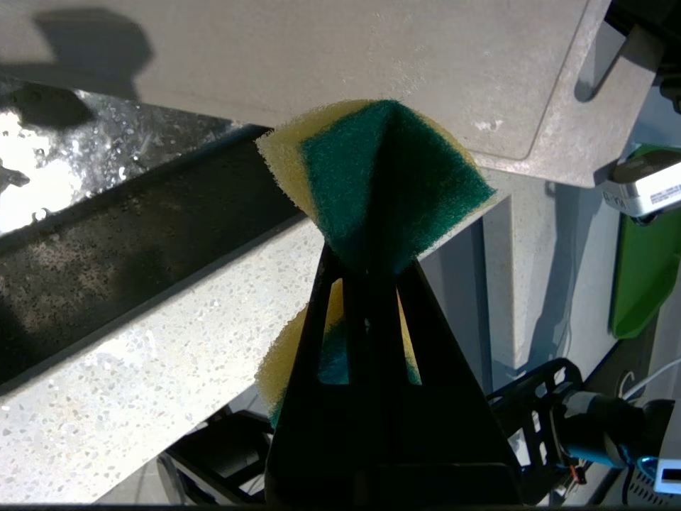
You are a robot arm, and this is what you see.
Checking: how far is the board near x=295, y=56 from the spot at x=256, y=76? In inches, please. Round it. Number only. 1
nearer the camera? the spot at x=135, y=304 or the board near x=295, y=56 board near x=295, y=56
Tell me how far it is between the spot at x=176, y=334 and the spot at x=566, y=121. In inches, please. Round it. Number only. 11
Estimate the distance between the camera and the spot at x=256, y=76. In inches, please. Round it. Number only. 10
